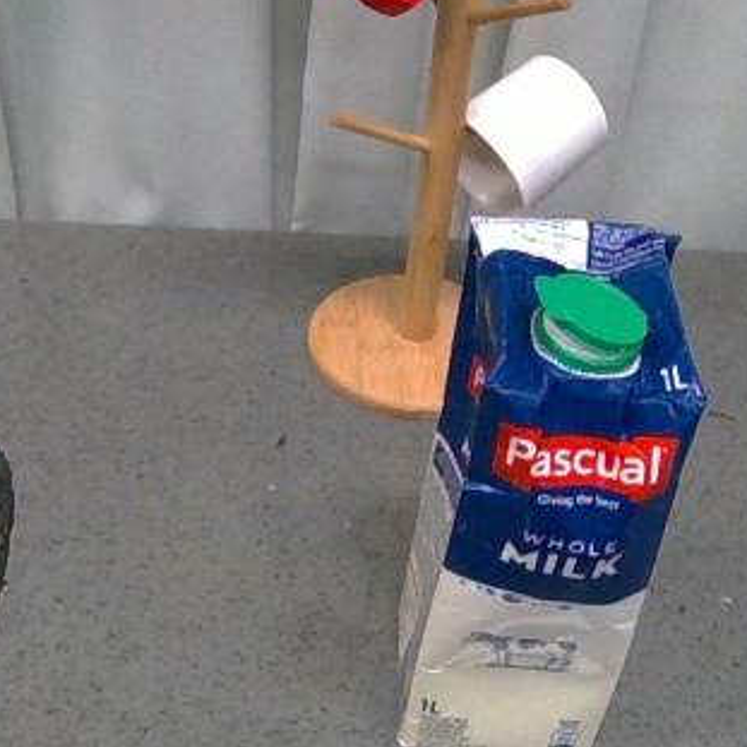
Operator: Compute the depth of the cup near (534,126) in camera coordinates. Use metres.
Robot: That's 0.50 metres.
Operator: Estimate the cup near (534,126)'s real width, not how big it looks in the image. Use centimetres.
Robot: Somewhere near 9 centimetres.
